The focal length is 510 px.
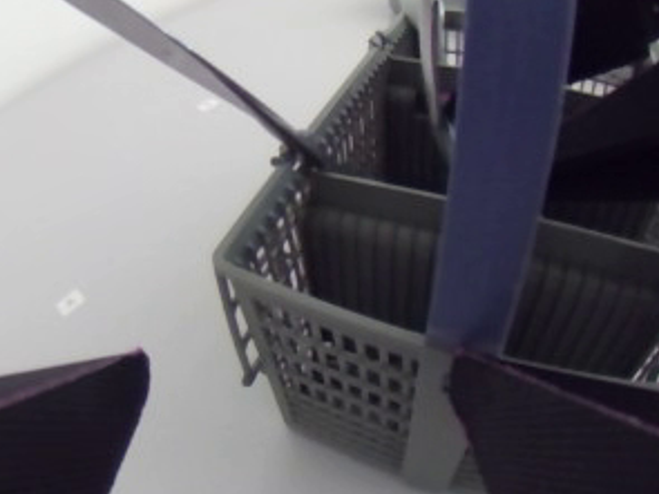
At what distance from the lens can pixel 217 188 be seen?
0.36 metres

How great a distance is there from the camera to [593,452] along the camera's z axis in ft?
0.19

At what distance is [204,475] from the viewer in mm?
212

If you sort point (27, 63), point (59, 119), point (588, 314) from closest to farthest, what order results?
point (588, 314) < point (59, 119) < point (27, 63)

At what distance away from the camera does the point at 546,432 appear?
69mm

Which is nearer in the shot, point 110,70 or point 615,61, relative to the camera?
point 615,61

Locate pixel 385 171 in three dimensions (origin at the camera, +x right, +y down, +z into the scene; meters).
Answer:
(0.029, -0.039, 0.260)

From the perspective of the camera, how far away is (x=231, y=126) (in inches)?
16.31

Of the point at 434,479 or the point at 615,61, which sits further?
the point at 434,479

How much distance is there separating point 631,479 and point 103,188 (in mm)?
394

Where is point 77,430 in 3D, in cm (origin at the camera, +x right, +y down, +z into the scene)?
(-4.2, 3.1, 7.3)

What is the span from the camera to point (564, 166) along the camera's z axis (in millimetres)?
115

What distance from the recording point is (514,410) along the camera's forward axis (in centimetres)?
8.0

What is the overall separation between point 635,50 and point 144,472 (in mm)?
268

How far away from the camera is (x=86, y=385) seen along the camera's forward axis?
0.251ft

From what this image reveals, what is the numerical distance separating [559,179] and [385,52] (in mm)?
144

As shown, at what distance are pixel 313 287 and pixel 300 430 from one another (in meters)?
0.07

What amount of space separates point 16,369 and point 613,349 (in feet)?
1.02

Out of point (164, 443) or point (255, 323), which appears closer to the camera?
point (255, 323)

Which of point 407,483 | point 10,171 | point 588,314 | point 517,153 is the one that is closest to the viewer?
point 517,153

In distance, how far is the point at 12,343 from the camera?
0.27m

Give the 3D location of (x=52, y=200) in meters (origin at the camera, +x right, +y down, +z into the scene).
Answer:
(-0.225, -0.039, 0.368)

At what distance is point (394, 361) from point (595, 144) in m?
0.08
